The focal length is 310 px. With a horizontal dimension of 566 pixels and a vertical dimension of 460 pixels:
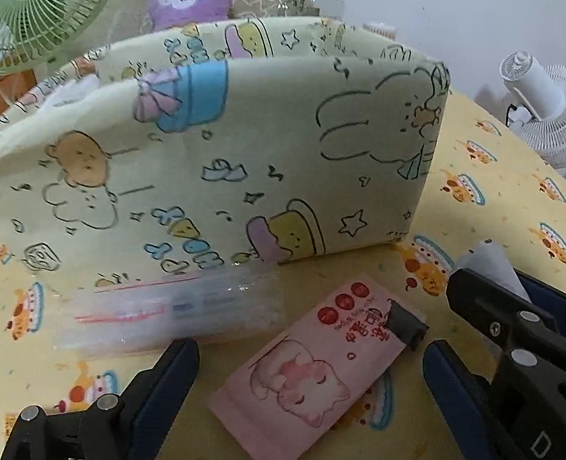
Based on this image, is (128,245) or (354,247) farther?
(354,247)

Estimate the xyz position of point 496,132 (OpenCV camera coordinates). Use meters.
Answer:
(0.239, -0.118, 0.277)

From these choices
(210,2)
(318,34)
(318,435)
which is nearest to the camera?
(318,435)

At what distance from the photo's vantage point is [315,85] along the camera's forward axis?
0.085m

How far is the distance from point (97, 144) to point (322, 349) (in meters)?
0.107

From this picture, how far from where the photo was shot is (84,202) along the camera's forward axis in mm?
96

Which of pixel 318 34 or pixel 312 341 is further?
pixel 318 34

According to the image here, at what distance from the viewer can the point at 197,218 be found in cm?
11.4

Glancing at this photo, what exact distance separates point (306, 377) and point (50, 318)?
0.463 feet

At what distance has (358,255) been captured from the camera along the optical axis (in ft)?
0.504

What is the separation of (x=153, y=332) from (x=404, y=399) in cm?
10.8

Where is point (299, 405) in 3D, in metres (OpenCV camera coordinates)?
(0.005, 0.061, 0.095)

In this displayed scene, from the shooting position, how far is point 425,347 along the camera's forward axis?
0.116 meters

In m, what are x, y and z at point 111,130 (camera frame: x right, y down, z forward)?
(-0.052, -0.031, 0.080)

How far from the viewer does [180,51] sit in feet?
0.614

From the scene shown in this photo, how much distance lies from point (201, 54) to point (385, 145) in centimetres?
16.2

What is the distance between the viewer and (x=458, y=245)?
157 millimetres

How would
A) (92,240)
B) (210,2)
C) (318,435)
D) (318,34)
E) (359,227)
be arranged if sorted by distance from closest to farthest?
(318,435) → (92,240) → (359,227) → (318,34) → (210,2)

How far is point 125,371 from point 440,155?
0.262 meters

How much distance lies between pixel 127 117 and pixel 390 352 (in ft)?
0.404

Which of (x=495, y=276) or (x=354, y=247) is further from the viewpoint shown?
(x=354, y=247)

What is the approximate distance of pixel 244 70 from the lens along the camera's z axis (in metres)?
0.078

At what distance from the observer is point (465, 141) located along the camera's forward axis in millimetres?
250
